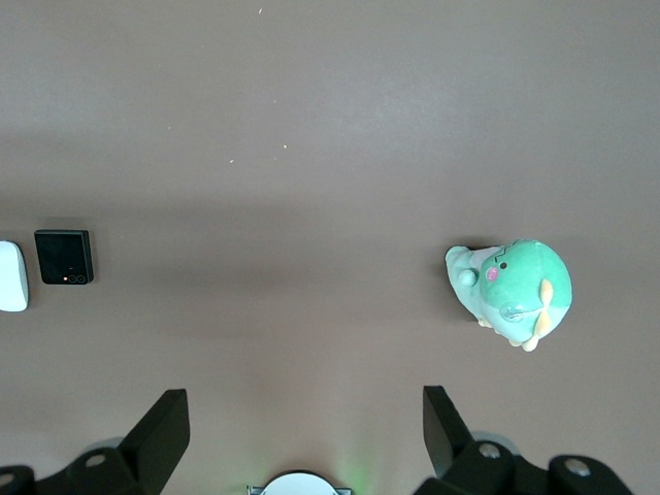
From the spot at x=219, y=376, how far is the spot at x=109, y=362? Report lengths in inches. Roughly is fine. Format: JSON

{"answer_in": 7}

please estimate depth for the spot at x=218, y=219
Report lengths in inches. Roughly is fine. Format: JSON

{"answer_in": 24}

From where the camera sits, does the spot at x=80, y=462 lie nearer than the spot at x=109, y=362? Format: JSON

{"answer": true}

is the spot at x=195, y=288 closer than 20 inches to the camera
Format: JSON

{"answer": false}

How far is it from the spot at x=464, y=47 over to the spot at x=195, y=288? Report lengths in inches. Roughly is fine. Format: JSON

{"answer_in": 21}

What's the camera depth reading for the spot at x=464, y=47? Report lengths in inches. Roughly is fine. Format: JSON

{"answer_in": 22}

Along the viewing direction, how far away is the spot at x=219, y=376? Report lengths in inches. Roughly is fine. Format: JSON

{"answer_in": 26}

